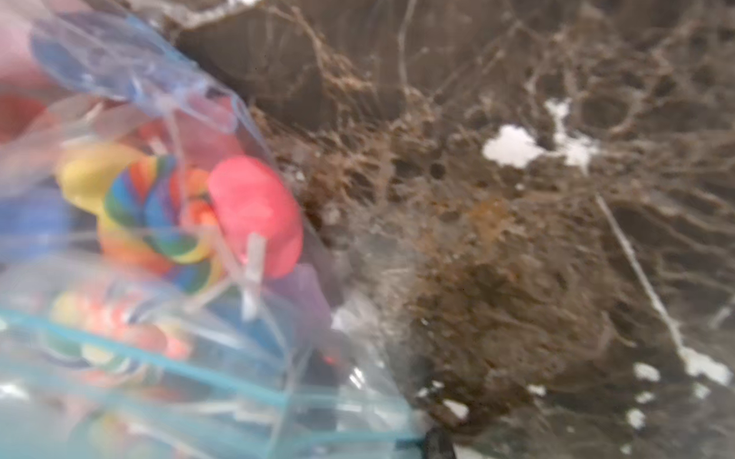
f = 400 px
Please tell me the depth of pixel <346, 233> as seen from the camera. Answer in centimetres. A rough figure will do.
=> 9
Camera-to-pixel <543, 250> range? Answer in centimetres. A rough figure will do.
=> 8
I want to know how far pixel <651, 356> is from pixel <138, 27>. Answer in centimetres. A rough figure will do.
=> 13
Could you estimate how far pixel <651, 356> is from the camera? Answer in centimetres. A rough figure will do.
=> 7
Give me the depth of pixel <511, 369>. Answer in centimetres. A rough figure will do.
=> 8
the depth at pixel <138, 27>? Answer in centimetres. A rough figure will do.
=> 9
What distance is pixel <439, 294> from the camera at? Answer in centimetres. A rough figure will do.
=> 9
From the camera, how far is pixel <572, 360>? Answer in centimetres. A rough figure will do.
=> 8
